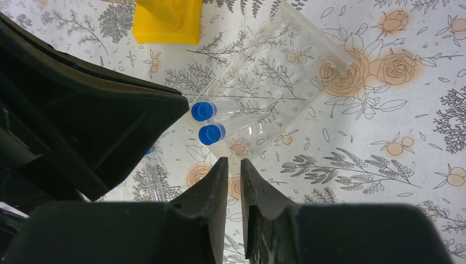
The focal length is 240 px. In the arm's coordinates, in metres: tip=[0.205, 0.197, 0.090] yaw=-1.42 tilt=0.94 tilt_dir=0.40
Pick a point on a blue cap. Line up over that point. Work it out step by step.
Blue cap: at (211, 131)
Where the gripper would land: (263, 155)
Gap right in the image ≈ -0.016 m
Gap up in the image ≈ 0.021 m
Image right, in the arm's axes = (cos(yaw), sin(yaw)) = (cos(-1.42), sin(-1.42)) = (0.150, -0.989)
Image up, in the arm's axes = (-sin(yaw), cos(yaw)) = (0.989, 0.150)
Move = gap right · image right + gap up · image up = -0.016 · (0.150, -0.989) + 0.021 · (0.989, 0.150) = (0.018, 0.019) m
New position = tip + move = (0.205, 0.197) + (0.018, 0.019) = (0.223, 0.216) m
Length of the move = √(0.018² + 0.019²) = 0.026 m
Already lined up (within 0.02 m)? 0.026 ≥ 0.02, so no
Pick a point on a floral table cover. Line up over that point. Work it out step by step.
Floral table cover: at (371, 148)
Where the gripper would land: (263, 155)
Gap right in the image ≈ 0.093 m
Gap up in the image ≈ 0.007 m
Image right, in the arm's axes = (cos(yaw), sin(yaw)) = (cos(-1.42), sin(-1.42)) = (0.150, -0.989)
Image up, in the arm's axes = (-sin(yaw), cos(yaw)) = (0.989, 0.150)
Move = gap right · image right + gap up · image up = 0.093 · (0.150, -0.989) + 0.007 · (0.989, 0.150) = (0.021, -0.091) m
New position = tip + move = (0.205, 0.197) + (0.021, -0.091) = (0.226, 0.106) m
Length of the move = √(0.021² + (-0.091)²) = 0.093 m
Already lined up (within 0.02 m)? 0.093 ≥ 0.02, so no
